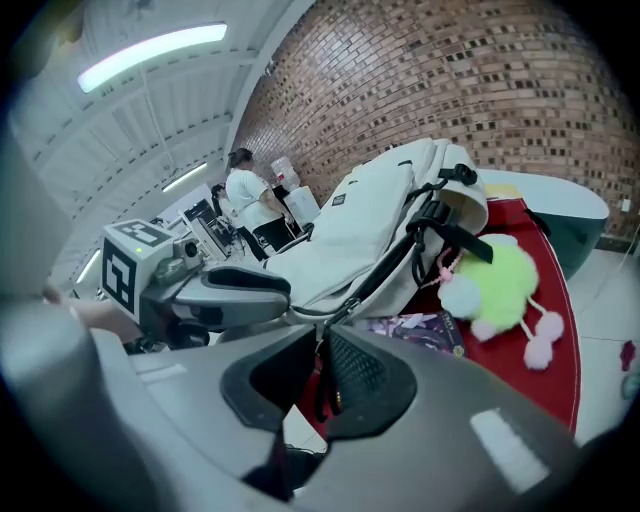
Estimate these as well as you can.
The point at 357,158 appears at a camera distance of 1.316 m.
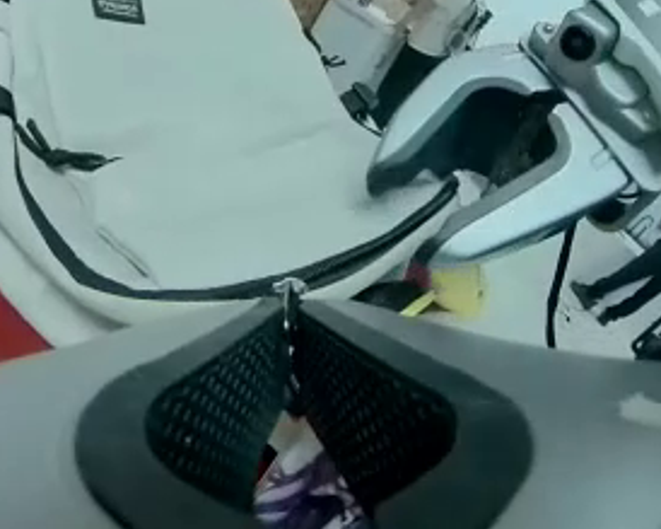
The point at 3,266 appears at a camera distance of 0.144 m.
